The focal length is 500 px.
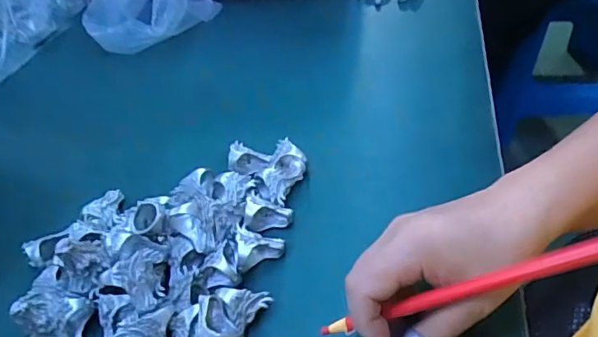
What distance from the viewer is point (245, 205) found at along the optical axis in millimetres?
377

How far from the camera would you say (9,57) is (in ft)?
1.920

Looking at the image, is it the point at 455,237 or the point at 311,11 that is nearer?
the point at 455,237

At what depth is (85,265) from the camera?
342mm

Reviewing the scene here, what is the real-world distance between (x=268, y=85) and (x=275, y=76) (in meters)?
0.016

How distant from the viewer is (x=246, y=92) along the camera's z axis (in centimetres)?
58.8

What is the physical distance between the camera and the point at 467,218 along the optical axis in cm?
26.2

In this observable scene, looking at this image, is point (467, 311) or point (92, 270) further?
point (92, 270)

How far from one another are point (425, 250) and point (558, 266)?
0.210 feet

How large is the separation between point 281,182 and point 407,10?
262 millimetres

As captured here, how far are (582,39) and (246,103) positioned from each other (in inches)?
47.57

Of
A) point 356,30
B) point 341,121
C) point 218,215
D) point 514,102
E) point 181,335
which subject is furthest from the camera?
point 514,102

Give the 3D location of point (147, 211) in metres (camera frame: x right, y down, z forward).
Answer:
(-0.109, 0.031, 0.371)

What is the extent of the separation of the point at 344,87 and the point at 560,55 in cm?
109.3

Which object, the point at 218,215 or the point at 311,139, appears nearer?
the point at 218,215

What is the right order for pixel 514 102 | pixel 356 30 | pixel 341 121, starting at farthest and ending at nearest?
pixel 514 102 → pixel 341 121 → pixel 356 30

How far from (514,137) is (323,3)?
0.787 m

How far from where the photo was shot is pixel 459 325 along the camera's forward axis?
266mm

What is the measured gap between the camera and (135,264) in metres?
0.329

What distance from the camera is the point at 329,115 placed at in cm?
59.6

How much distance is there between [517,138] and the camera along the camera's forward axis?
3.829 feet

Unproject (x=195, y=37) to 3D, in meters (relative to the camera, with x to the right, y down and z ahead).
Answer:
(-0.112, -0.144, 0.572)

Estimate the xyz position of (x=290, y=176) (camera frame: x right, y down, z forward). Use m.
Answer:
(-0.006, 0.006, 0.396)
